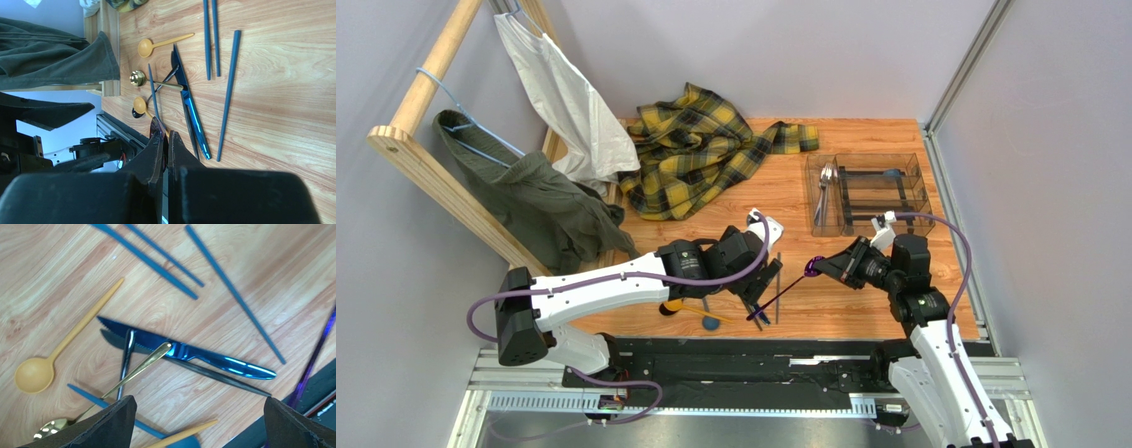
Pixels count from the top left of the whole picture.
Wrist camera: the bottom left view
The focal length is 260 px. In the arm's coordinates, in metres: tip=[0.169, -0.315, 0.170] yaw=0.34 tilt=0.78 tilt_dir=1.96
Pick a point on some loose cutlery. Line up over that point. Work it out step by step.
Loose cutlery: pixel (181, 351)
Where the gripper would land: (207, 375)
Error right in the picture ≈ -0.029 m
Error up in the picture ≈ 0.028 m
Picture right, in the arm's axes = (cos(yaw), sin(yaw)) = (cos(0.34), sin(0.34)) = (0.943, 0.333)
Picture up, in the arm's axes = (-sin(yaw), cos(yaw)) = (-0.333, 0.943)
Move = error right * picture right + error up * picture up = -0.029 * (0.943, 0.333) + 0.028 * (-0.333, 0.943) = (-0.037, 0.017) m
Goal = tip + move = (0.169, -0.315) + (-0.037, 0.017) = (0.132, -0.298) m
Length of the move = sqrt((-0.037)^2 + 0.017^2) = 0.041 m
Lined up to begin with (within 0.02 m)? 0.041 >= 0.02, so no
